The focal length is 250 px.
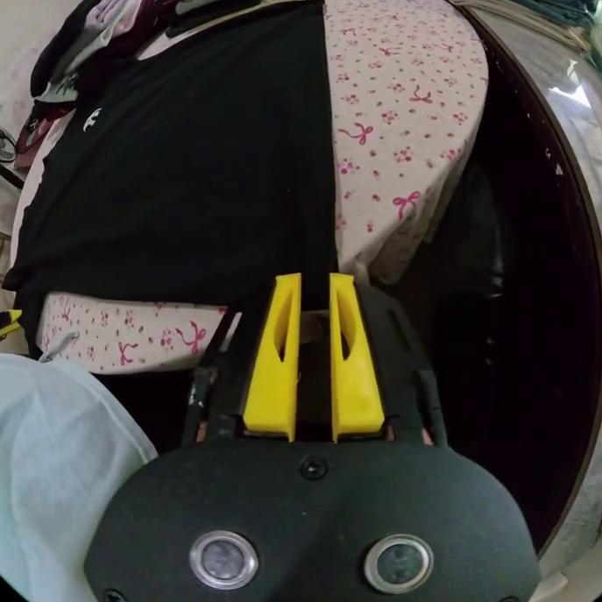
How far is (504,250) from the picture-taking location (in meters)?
0.44

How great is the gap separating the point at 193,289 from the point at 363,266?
0.14m

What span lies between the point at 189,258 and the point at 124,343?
0.11 meters

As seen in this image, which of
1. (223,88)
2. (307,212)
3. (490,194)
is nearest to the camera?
(307,212)

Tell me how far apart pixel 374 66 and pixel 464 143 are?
0.14m

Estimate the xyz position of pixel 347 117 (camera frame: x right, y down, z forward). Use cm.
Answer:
(4.3, -17.1, 18.8)

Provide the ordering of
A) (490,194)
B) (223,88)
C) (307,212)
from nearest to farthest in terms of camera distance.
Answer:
(307,212)
(223,88)
(490,194)

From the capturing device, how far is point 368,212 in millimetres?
173

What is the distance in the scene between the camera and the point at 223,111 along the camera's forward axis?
218mm

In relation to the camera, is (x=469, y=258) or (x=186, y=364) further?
(x=469, y=258)

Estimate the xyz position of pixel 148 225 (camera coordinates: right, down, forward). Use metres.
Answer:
(-0.156, -0.073, 0.214)

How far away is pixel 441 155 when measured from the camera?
0.17 metres

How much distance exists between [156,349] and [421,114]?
13.02 inches

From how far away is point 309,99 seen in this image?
0.20 meters

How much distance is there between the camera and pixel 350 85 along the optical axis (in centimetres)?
19.2

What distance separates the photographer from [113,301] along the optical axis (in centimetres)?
22.0

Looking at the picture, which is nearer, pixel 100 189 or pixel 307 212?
pixel 307 212

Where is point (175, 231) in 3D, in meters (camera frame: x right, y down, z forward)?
(-0.118, -0.063, 0.207)

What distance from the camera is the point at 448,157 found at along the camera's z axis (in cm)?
16.3

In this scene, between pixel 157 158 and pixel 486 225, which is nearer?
pixel 157 158

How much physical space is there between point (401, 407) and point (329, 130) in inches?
8.71

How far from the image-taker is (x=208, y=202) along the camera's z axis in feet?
0.67

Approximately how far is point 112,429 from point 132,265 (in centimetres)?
16.1
